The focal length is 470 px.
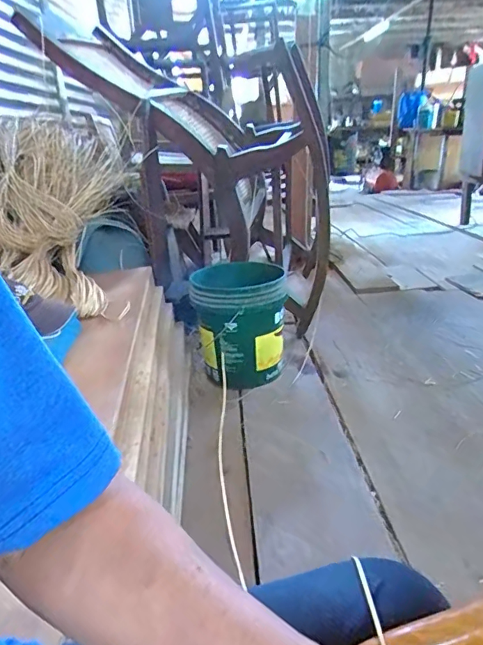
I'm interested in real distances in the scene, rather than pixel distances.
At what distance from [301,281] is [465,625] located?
205.2cm

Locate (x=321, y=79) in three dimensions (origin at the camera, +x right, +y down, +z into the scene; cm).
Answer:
(41.5, -126.7, 243.1)

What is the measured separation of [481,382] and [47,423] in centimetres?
139.9

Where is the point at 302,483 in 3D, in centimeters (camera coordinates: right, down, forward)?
(13.7, 36.2, 105.2)

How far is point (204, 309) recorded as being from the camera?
4.535 ft

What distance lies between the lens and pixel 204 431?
1478 mm

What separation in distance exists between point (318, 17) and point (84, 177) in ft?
5.04

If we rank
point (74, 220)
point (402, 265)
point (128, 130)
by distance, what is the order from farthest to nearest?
point (402, 265), point (128, 130), point (74, 220)

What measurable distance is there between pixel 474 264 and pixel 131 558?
8.690ft

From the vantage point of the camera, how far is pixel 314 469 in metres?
1.08

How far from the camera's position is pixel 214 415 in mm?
1490

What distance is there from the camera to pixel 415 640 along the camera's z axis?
0.28 metres

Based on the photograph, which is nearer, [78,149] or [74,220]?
[74,220]

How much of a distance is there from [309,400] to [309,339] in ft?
1.23

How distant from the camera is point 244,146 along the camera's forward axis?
193.3 centimetres

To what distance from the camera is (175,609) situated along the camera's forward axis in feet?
0.79

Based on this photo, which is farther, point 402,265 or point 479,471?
point 402,265

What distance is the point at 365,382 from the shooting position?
1437 millimetres

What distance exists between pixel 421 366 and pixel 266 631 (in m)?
1.32

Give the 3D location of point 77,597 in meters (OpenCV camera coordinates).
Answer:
(-0.090, 0.151, 0.257)

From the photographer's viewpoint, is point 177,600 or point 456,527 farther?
point 456,527

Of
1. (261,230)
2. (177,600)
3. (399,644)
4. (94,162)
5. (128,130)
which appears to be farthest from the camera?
(261,230)

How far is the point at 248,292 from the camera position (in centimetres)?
129.5
